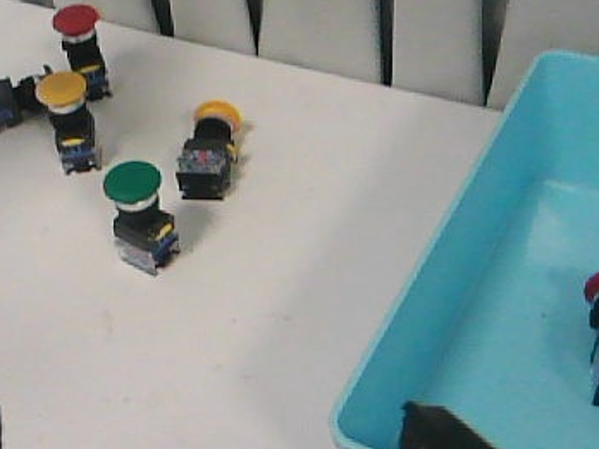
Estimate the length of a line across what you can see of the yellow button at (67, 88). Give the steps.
Real span: about 3.6 cm
Endpoints: (37, 88), (85, 88)
Span in the image = 85 - 37 = 48 px
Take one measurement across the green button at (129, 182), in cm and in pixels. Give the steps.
Real span: about 3.8 cm
Endpoints: (103, 186), (161, 178)
Span in the image = sqrt((161 - 103)^2 + (186 - 178)^2) = 59 px
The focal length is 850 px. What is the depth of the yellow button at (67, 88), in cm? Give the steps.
Depth = focal length * real span / span in the image = 850 * 3.6 / 48 = 63.8 cm
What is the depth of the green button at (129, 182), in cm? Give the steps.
Depth = focal length * real span / span in the image = 850 * 3.8 / 59 = 54.7 cm
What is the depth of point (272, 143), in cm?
66.7
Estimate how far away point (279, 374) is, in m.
0.520
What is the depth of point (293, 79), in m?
0.718
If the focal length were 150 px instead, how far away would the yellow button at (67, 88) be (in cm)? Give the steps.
Depth = focal length * real span / span in the image = 150 * 3.6 / 48 = 11.2 cm
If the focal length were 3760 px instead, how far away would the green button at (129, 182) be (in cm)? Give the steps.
Depth = focal length * real span / span in the image = 3760 * 3.8 / 59 = 242.2 cm
